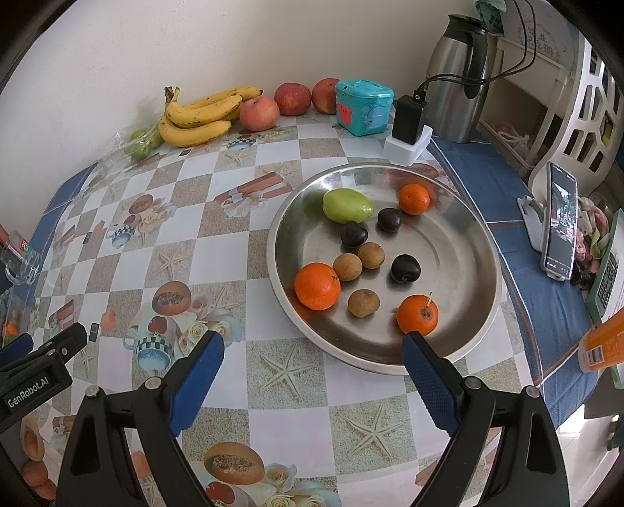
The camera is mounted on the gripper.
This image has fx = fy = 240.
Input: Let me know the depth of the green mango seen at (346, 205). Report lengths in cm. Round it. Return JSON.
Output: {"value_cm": 23}
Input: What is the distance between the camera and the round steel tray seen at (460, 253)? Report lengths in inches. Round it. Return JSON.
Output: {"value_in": 9}
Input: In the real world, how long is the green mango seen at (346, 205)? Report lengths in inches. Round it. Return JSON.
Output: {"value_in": 2}
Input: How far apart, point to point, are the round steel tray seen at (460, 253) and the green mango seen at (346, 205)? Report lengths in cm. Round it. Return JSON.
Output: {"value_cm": 14}
